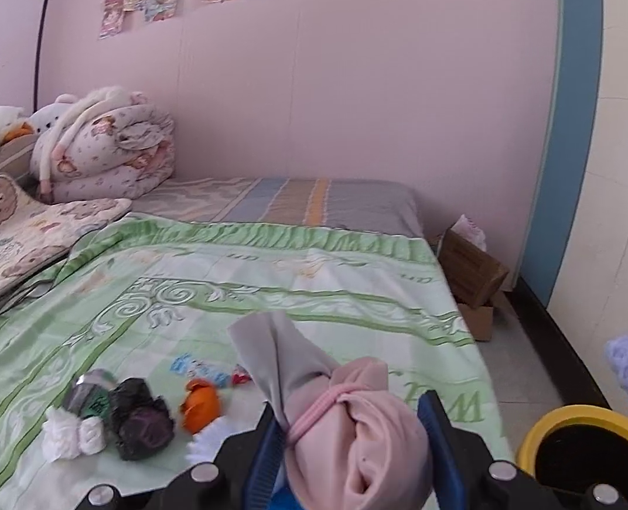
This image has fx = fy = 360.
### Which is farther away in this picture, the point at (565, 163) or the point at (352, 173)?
the point at (352, 173)

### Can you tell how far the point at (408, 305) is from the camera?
about 0.60 meters

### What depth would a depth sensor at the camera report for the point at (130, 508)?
about 0.06 meters

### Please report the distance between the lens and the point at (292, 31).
about 1.45 meters

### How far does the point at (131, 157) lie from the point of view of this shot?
about 1.35 meters

